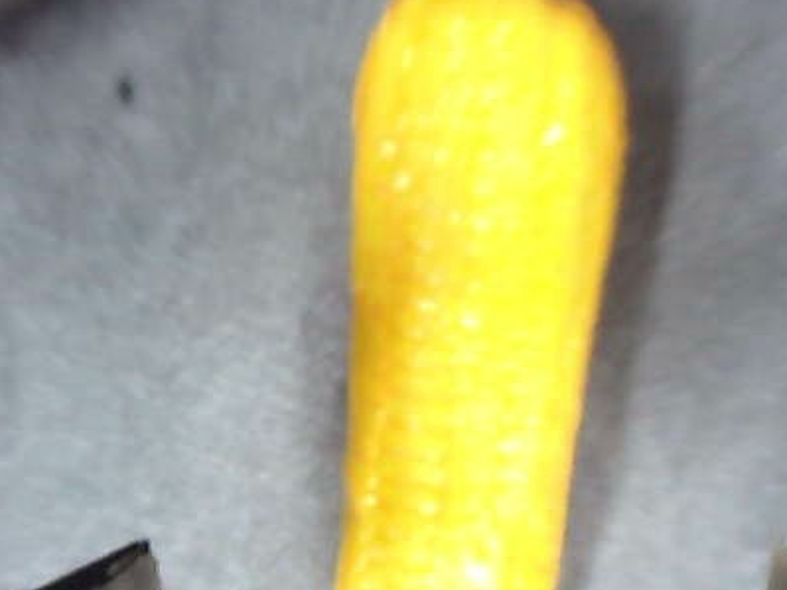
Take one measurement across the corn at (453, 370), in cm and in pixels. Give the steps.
True size ≈ 3.9 cm
Opposite edges: (351, 367), (585, 376)
Size in pixels = √((585 - 351)² + (376 - 367)²) = 234 px
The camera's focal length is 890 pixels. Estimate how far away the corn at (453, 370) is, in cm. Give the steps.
Distance from the camera = focal length × true size / size in pixels = 890 × 3.9 / 234 = 14.8 cm
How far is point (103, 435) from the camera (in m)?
0.18
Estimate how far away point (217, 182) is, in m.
0.17
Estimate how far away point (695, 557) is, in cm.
17.1
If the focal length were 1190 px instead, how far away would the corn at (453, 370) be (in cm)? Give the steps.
Distance from the camera = focal length × true size / size in pixels = 1190 × 3.9 / 234 = 19.8 cm
